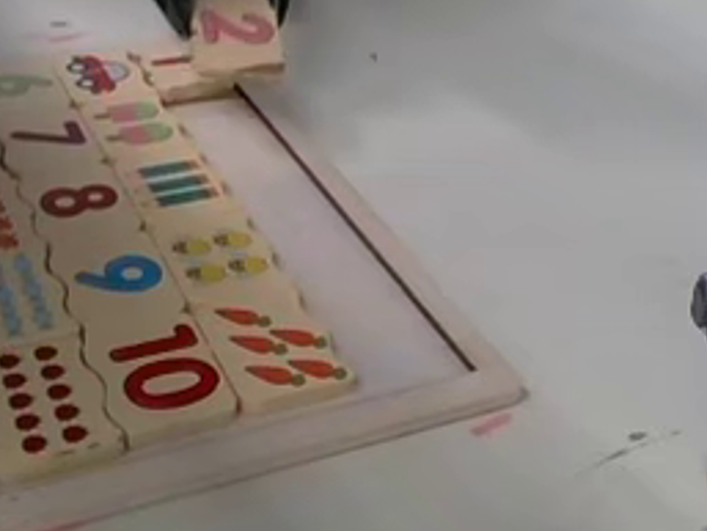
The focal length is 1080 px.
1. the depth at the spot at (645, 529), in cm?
Around 22.7 centimetres.
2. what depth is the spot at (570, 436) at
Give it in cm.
I'd estimate 24.6 centimetres.
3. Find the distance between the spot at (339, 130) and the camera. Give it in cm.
34.5 centimetres.
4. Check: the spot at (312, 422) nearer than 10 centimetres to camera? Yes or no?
No.
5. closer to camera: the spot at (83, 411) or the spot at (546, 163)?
The spot at (83, 411) is closer.
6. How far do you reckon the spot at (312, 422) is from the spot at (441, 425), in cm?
Approximately 2.9 centimetres.
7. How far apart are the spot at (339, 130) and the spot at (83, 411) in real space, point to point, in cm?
approx 14.9 centimetres
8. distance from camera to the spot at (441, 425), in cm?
Approximately 24.3 centimetres.
